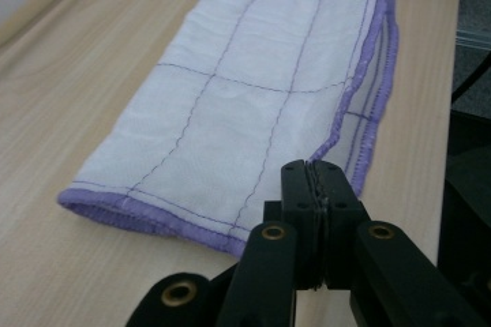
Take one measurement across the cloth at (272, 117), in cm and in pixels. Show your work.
Actual span ≈ 13.7 cm
Opposite edges: (142, 87), (373, 141)
Apparent span = √((373 − 142)² + (141 − 87)²) = 237 px
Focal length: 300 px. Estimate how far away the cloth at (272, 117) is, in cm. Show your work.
Depth = focal length × actual span / apparent span = 300 × 13.7 / 237 = 17.3 cm
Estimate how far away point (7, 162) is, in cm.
15.3
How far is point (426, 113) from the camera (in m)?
0.17
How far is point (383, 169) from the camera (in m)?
0.15
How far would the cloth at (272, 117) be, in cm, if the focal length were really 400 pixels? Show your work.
Depth = focal length × actual span / apparent span = 400 × 13.7 / 237 = 23.1 cm
